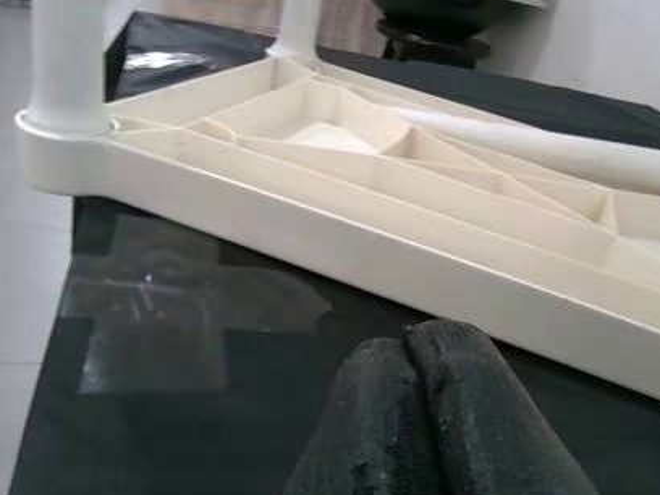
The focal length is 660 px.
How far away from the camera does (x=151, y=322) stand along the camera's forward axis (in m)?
0.314

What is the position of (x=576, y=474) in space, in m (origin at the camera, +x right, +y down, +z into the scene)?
(0.025, 0.023, 0.065)

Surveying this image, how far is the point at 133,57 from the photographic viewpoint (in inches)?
27.44

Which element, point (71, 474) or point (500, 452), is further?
point (71, 474)

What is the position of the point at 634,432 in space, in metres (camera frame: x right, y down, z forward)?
(0.144, 0.087, 0.301)

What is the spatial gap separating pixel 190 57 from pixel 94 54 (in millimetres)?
381

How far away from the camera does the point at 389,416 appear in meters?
0.071

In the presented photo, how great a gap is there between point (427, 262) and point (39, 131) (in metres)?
0.229

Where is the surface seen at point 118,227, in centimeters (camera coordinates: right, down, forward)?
(-12.1, -1.1, 38.8)

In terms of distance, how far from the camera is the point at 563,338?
324mm

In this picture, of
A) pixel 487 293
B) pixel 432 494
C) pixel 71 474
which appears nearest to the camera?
pixel 432 494

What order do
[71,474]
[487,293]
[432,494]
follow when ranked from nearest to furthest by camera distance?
[432,494]
[71,474]
[487,293]

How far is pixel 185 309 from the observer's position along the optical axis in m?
0.328

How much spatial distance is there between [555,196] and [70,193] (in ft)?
1.073

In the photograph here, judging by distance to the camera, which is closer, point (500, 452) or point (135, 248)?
point (500, 452)

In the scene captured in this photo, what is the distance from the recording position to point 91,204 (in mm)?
406

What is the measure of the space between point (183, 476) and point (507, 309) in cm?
17.7

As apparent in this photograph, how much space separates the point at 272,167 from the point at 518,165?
20.5 cm

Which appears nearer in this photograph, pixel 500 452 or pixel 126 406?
pixel 500 452

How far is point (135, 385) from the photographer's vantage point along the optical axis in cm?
27.5

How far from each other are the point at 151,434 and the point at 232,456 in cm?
3.2

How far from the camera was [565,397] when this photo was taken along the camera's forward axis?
314 mm

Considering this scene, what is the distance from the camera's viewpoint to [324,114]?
0.605 m
